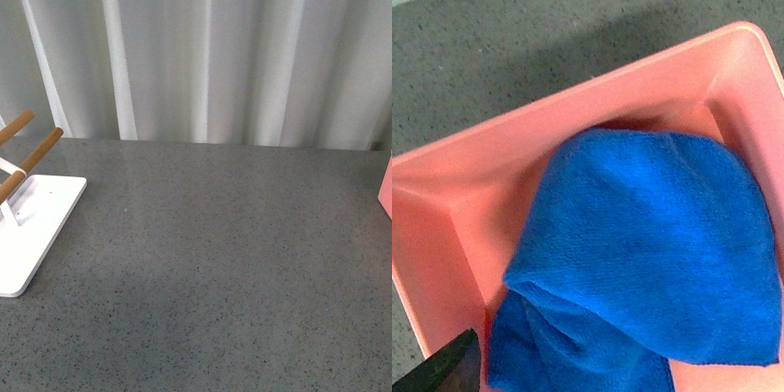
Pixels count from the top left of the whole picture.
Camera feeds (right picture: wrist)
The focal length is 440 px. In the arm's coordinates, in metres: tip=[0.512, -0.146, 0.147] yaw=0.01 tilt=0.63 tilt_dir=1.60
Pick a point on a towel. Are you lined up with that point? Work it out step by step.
Towel: pixel (645, 291)
Spot straight below the gripper: (632, 310)
Gap right in the picture ≈ 0.008 m
Gap up in the picture ≈ 0.012 m
Picture right, in the arm's axes = (cos(yaw), sin(yaw)) = (cos(0.01), sin(0.01)) = (1.000, 0.010)
Picture up, in the arm's axes = (-sin(yaw), cos(yaw)) = (-0.010, 1.000)
Move = gap right * picture right + gap up * picture up = 0.008 * (1.000, 0.010) + 0.012 * (-0.010, 1.000) = (0.008, 0.012) m
Goal = tip + move = (0.512, -0.146) + (0.008, 0.012) = (0.520, -0.134) m
Length of the move = sqrt(0.008^2 + 0.012^2) = 0.014 m
Lined up (within 0.02 m)? 0.014 < 0.02, so yes
